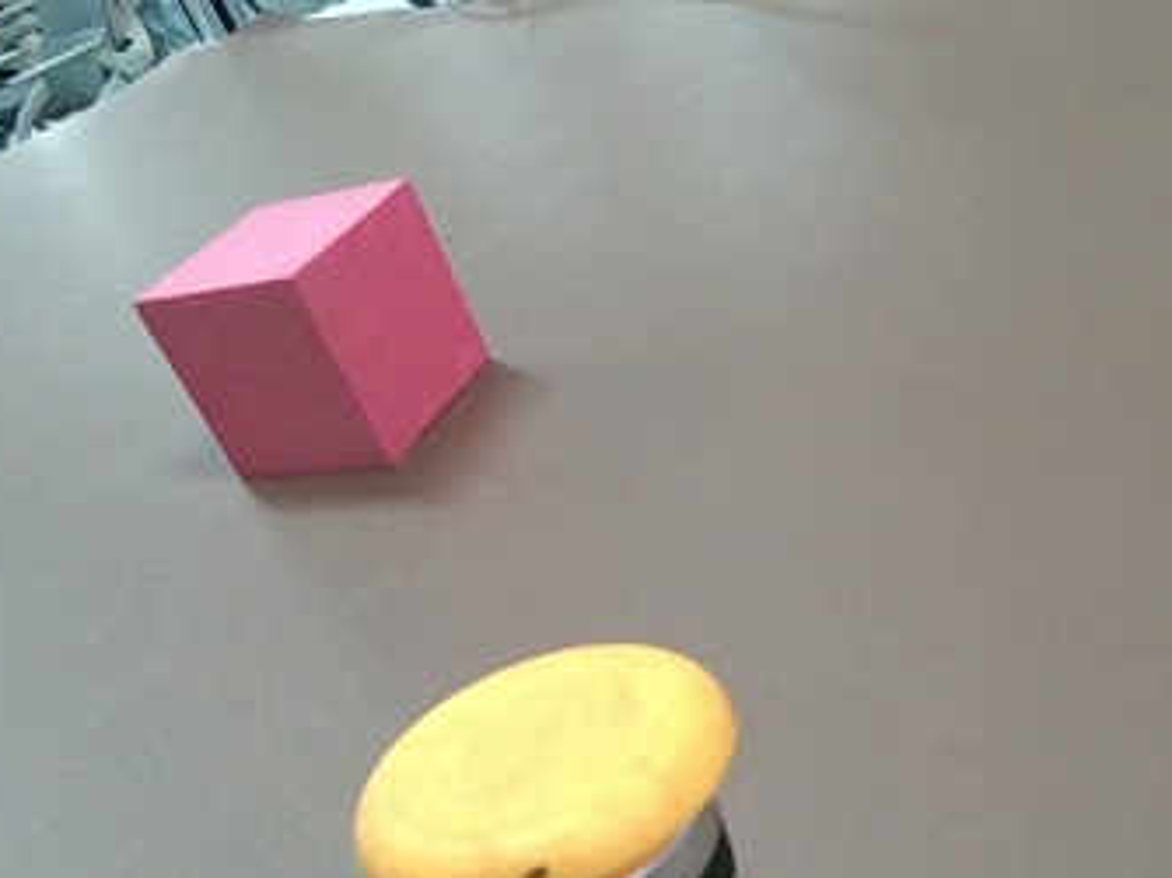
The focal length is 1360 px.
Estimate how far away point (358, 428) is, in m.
0.37
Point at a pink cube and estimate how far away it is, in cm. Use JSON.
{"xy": [320, 334], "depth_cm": 34.9}
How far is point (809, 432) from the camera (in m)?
0.32
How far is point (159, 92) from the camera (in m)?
1.03
